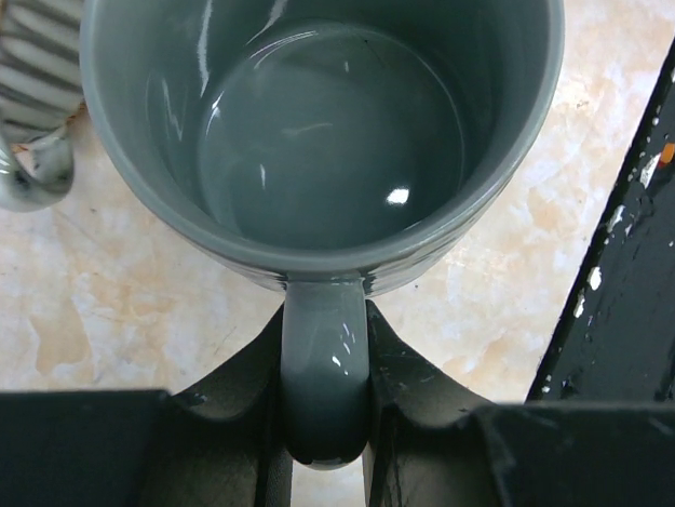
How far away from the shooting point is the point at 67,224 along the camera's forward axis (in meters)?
0.229

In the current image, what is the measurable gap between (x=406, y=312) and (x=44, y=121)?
0.184 meters

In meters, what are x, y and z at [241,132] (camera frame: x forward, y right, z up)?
(0.129, -0.027, 0.034)

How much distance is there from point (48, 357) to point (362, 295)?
8.38 inches

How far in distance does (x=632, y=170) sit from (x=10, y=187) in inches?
10.81

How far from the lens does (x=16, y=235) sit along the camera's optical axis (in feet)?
0.750

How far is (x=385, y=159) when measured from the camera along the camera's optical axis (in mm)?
133

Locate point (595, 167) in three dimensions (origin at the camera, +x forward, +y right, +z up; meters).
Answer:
(0.237, 0.130, 0.044)

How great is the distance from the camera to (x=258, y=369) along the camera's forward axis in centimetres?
8.9

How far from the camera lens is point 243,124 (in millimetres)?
129

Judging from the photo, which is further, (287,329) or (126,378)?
(126,378)

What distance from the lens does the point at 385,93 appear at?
13.1cm

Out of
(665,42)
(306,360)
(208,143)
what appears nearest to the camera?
(306,360)

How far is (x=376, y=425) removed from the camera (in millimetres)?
89

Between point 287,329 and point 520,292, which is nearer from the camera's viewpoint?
point 287,329

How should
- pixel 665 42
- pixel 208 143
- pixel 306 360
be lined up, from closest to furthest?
pixel 306 360, pixel 208 143, pixel 665 42

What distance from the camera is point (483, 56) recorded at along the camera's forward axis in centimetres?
11.4

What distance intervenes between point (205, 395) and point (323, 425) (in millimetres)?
26

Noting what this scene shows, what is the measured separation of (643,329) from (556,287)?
0.169ft

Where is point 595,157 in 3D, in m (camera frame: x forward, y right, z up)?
(0.236, 0.130, 0.049)

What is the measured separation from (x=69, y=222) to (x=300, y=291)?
0.185 m

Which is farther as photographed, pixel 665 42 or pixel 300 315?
pixel 665 42

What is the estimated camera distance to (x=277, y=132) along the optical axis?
130 millimetres
